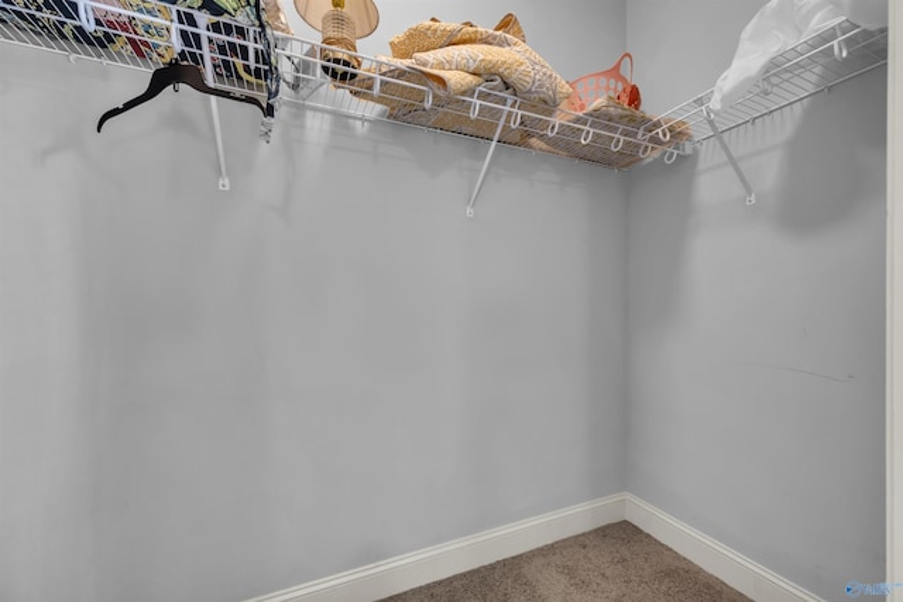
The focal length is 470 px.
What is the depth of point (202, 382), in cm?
106.7
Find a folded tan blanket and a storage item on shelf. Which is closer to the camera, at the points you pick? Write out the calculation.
Folded tan blanket: pixel (467, 62), depth ~ 105.2 cm
Storage item on shelf: pixel (605, 86), depth ~ 136.8 cm
Compare the depths: 105.2 < 136.8
Closer to the camera: folded tan blanket
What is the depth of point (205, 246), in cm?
106.8
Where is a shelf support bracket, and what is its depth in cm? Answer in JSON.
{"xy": [488, 157], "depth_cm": 126.3}
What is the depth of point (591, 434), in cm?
152.9
